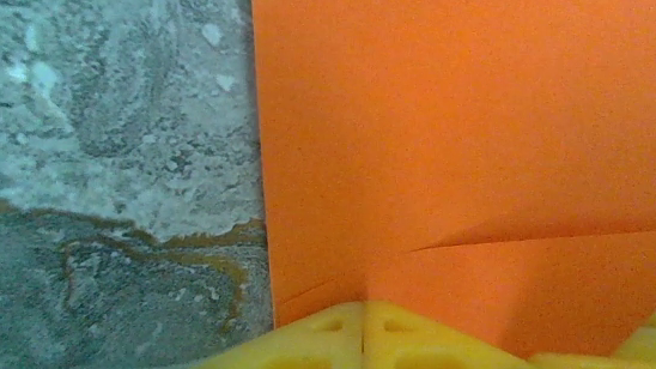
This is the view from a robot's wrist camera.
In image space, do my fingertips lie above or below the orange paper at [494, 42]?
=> below
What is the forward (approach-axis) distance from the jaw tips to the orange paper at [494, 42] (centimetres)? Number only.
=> 1.2
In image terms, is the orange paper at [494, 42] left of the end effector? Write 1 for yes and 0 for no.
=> 0
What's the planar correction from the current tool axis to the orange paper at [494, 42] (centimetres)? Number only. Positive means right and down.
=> 2.3, -5.4
